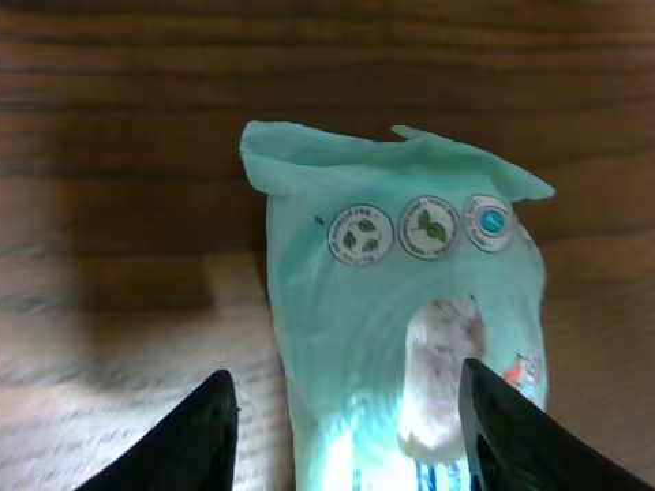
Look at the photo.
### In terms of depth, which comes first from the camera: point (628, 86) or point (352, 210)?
point (352, 210)

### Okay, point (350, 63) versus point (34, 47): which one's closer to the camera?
point (34, 47)

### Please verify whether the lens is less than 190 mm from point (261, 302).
Yes

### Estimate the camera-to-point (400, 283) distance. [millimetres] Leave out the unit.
97

